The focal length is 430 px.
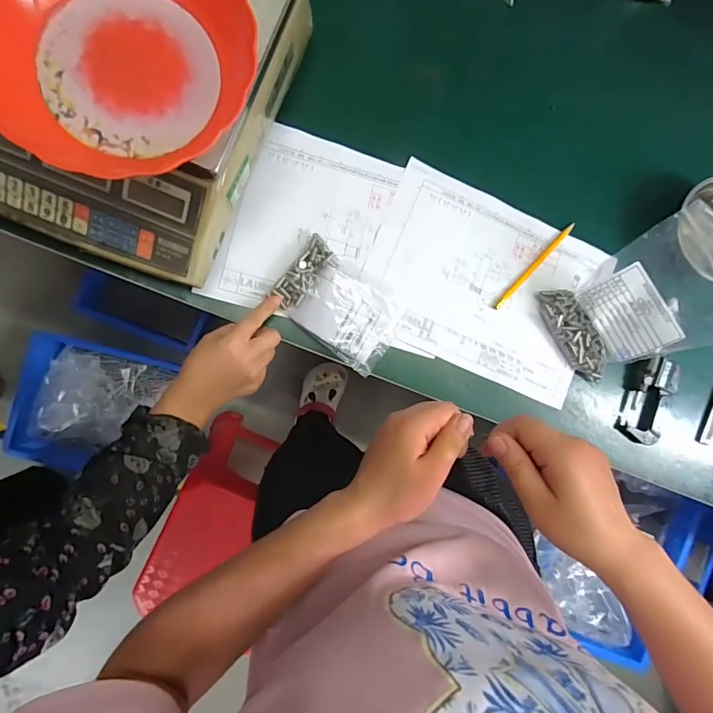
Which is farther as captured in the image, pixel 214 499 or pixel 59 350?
pixel 59 350

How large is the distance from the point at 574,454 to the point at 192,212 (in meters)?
0.39

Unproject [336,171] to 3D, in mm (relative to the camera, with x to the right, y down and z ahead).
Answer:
(-23, -216, 500)

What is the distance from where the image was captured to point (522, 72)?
55.4cm

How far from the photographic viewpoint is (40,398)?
103.9 cm

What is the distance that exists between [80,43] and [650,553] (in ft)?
1.90

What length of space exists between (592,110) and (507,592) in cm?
61.8

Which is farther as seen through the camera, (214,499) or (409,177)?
(214,499)

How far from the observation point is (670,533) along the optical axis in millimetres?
900

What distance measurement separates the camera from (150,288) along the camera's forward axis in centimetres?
47.6

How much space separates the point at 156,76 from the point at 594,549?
0.49 metres

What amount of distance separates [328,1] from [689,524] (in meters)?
1.11

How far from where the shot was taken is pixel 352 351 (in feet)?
1.56

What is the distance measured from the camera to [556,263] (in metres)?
0.53

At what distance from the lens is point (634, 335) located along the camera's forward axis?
1.571ft

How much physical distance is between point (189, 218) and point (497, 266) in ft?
1.16

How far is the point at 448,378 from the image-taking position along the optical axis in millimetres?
520

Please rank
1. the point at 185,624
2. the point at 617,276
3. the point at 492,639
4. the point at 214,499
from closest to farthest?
1. the point at 492,639
2. the point at 185,624
3. the point at 617,276
4. the point at 214,499

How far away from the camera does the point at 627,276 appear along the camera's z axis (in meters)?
0.47

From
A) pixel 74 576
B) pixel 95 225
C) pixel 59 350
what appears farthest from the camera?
pixel 59 350

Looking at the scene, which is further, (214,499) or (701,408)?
(214,499)

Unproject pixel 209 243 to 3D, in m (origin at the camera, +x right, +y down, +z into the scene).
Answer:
(-0.149, -0.115, 0.433)

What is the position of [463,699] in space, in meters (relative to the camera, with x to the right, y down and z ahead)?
(0.044, 0.141, 0.175)
